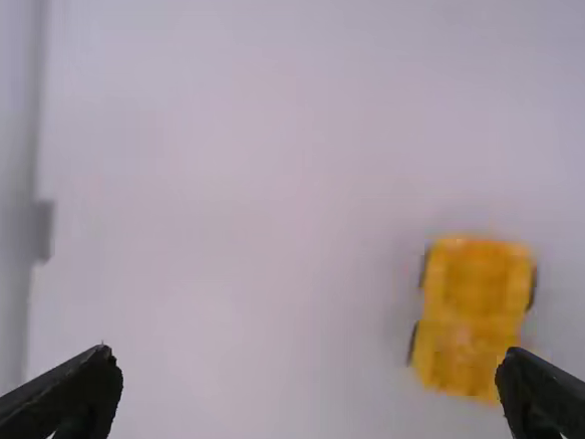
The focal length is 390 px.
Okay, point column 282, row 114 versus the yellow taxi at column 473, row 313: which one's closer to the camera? The yellow taxi at column 473, row 313.
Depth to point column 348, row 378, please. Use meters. 0.274 m.
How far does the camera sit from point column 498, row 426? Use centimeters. 23.3 cm.
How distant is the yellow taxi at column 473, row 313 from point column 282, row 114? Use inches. 7.6 in.
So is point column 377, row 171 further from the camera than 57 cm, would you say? No.
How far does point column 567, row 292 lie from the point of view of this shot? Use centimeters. 22.0 cm.
